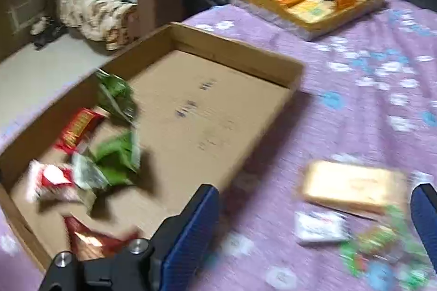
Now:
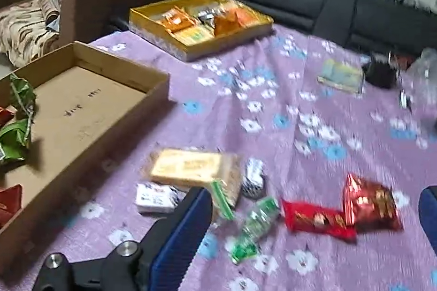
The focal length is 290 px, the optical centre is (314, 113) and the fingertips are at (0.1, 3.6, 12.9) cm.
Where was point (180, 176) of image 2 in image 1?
[346, 198]
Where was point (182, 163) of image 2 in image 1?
[346, 182]
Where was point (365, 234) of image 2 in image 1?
out of view
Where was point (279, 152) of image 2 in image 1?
[435, 157]
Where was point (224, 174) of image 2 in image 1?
[396, 194]
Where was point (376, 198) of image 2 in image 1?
out of view
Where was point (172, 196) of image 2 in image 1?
[344, 226]
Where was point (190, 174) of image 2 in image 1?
[357, 196]
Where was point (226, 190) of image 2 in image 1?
[403, 215]
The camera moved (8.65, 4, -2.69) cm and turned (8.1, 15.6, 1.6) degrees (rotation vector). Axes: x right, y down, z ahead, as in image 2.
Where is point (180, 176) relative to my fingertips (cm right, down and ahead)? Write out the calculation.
Match in image 1: (346, 198)
Lens distortion: too large to triangulate
Estimated depth ~ 22.7 cm
Right of the camera ~ -11.5 cm
Down from the camera ~ 5.5 cm
Offset = (right, down, depth) - fingertips = (-11.5, 5.5, 22.7) - (0.1, 3.6, 12.9) = (-11.6, 1.9, 9.8) cm
Would closing now pinch that exact spot? no
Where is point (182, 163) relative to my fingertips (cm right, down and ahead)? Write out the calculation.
Match in image 1: (346, 182)
Lens distortion: too large to triangulate
Estimated depth ~ 23.9 cm
Right of the camera ~ -11.9 cm
Down from the camera ~ 4.5 cm
Offset = (right, down, depth) - fingertips = (-11.9, 4.5, 23.9) - (0.1, 3.6, 12.9) = (-12.0, 0.9, 11.0) cm
Would closing now pinch that exact spot? no
